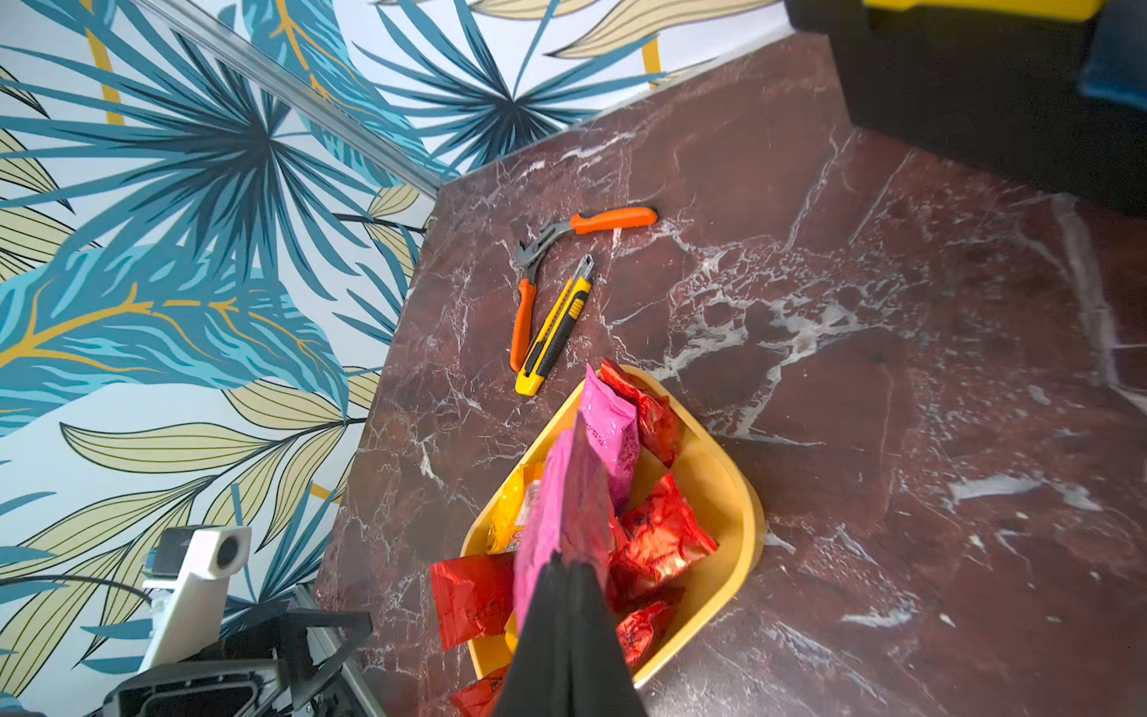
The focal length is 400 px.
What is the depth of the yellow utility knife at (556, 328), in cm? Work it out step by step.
Real size ≈ 15.3 cm
Endpoints: (522, 394), (593, 262)
Size in pixels = √((593 - 522)² + (394 - 262)²) = 150 px
Depth = focal length · real size / size in pixels = 400 · 15.3 / 150 = 40.8 cm
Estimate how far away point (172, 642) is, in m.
0.267
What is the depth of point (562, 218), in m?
0.506
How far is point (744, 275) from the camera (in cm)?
32.8
